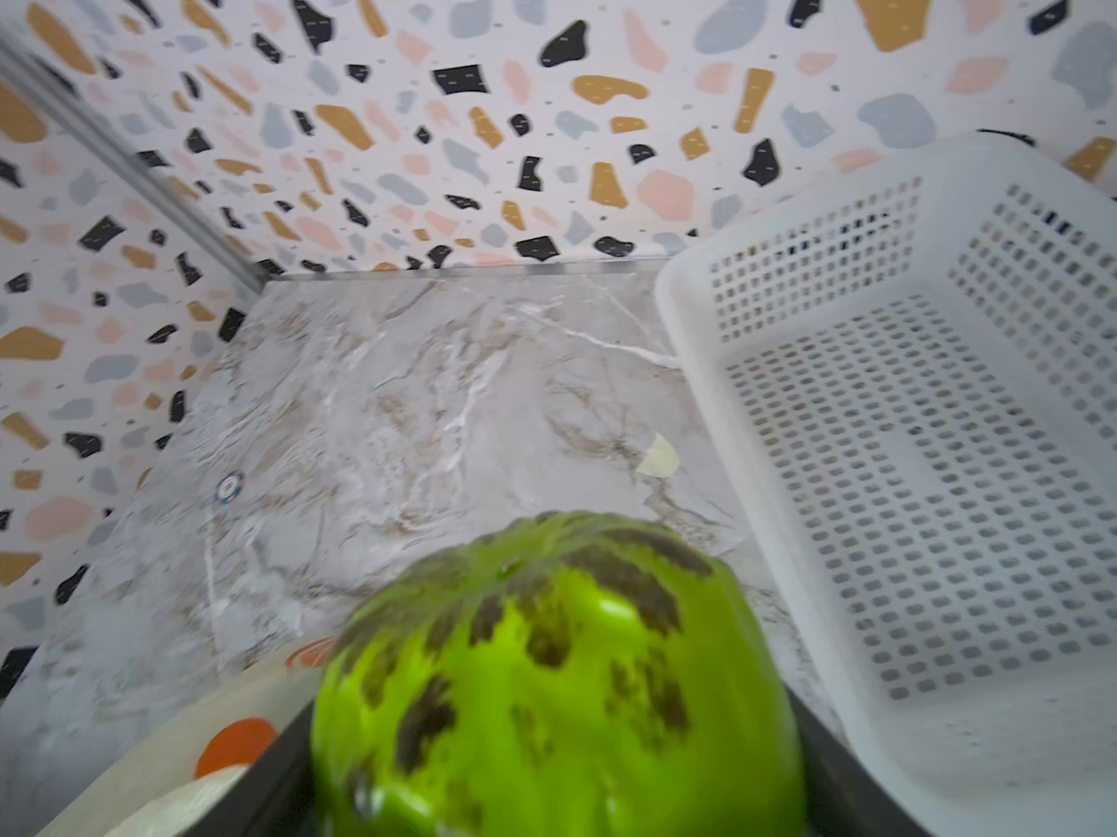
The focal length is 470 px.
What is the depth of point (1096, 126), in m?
0.34
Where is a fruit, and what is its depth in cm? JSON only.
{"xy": [530, 709], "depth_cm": 5.7}
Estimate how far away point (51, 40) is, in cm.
51.7
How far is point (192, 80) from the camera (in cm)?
51.5
